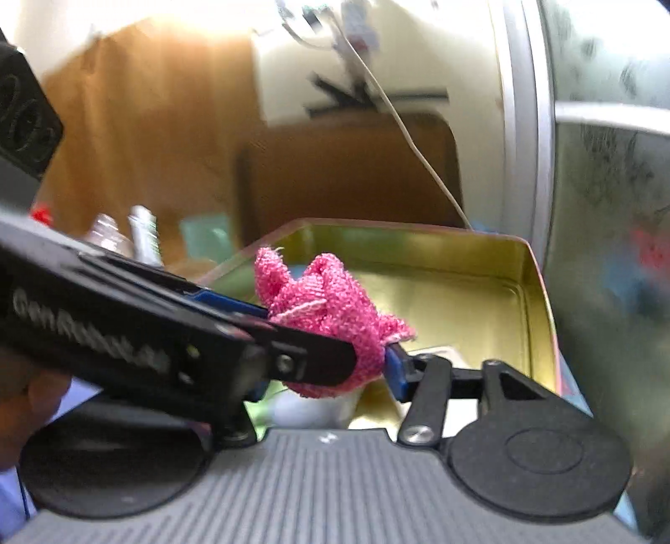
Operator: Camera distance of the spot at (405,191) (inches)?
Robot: 18.3 inches from the camera.
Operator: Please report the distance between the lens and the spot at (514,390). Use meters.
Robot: 0.073 meters or so.
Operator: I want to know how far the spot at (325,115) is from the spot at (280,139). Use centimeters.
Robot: That's roughly 8.0 centimeters.
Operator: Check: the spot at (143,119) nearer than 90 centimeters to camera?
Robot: Yes.
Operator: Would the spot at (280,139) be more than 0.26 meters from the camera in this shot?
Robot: Yes.
